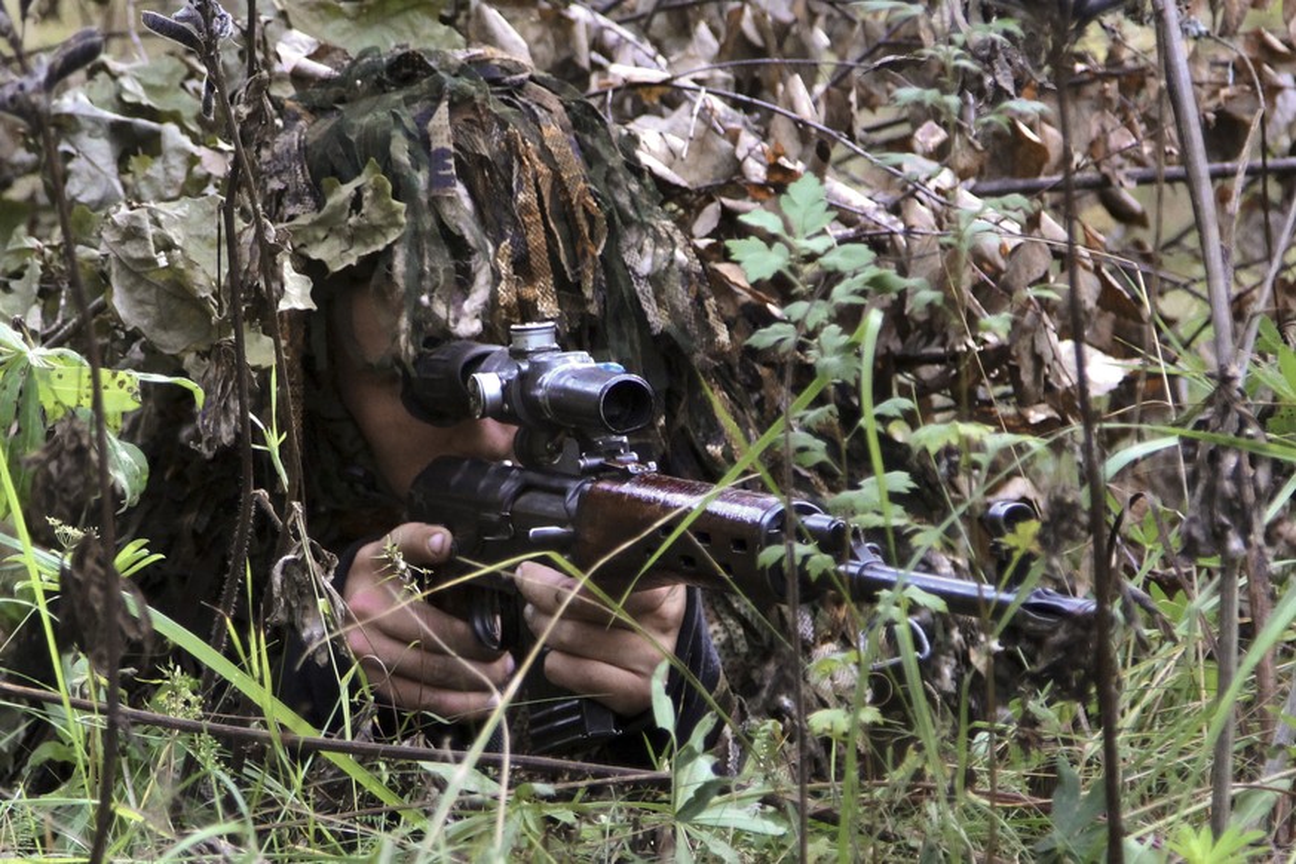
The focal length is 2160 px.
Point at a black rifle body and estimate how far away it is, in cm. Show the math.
Position in the image: (665, 552)
Endpoints: (416, 493), (1093, 606)
Size in the image = sqrt((1093 - 416)**2 + (606 - 493)**2) = 686 px
True size ~ 43.0 cm
Distance = focal length * true size / size in the image = 2160 * 43.0 / 686 = 135.4 cm
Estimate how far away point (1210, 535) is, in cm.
108.5
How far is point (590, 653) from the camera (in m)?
1.512
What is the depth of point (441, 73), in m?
1.658
